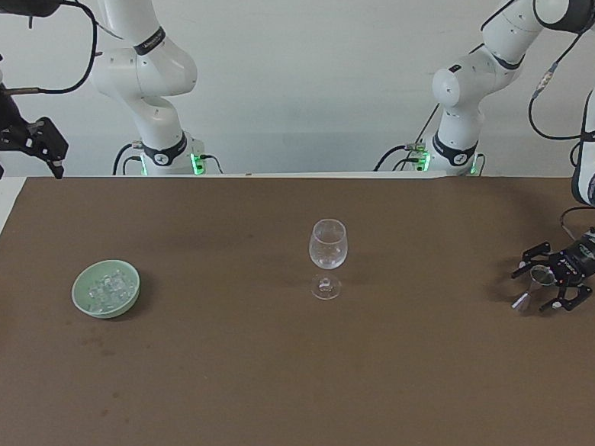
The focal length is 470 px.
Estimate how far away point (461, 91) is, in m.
1.096
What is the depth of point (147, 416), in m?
0.870
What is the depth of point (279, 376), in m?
0.922
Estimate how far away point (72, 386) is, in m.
0.901
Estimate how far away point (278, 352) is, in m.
0.951
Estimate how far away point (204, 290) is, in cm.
103.6
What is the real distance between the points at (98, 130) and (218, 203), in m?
0.961
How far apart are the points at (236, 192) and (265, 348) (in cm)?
45.2
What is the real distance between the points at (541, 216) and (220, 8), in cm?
115.6
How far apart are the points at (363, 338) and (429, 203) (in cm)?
43.2
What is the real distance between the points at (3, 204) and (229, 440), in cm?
84.2
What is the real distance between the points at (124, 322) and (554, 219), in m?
1.046
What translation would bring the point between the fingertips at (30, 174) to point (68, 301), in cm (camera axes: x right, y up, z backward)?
-7.7, -21.7, -26.1
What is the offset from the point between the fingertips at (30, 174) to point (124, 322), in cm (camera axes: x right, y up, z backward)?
4.5, -26.1, -25.4
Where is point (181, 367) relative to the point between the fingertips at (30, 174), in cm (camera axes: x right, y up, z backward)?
18.0, -34.2, -20.0
